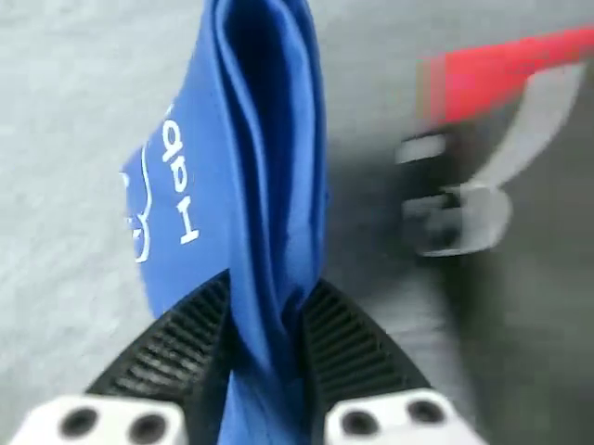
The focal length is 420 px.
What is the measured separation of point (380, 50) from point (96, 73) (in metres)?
0.168

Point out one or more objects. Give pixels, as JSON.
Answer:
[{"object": "blue shirt", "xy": [251, 176]}]

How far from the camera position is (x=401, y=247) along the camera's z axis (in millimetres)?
209

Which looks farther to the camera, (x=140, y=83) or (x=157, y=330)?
(x=140, y=83)

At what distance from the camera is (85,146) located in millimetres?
261

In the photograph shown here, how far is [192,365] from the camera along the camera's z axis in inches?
3.54

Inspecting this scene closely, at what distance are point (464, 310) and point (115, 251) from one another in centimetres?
20.0

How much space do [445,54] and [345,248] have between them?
0.104 m

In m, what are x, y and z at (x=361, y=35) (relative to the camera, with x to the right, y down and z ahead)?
(0.034, -0.089, 0.208)

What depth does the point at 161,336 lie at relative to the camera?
9.7cm

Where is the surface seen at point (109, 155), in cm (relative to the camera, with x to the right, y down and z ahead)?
(-11.0, -3.8, 25.6)

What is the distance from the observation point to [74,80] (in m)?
0.261

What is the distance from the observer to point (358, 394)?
84mm

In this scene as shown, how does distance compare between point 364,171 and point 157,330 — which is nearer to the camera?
point 157,330

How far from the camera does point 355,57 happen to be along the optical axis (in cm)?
20.9

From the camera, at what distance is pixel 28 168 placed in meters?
0.275

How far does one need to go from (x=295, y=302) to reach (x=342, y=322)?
0.58 inches

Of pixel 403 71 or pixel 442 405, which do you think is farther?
pixel 403 71
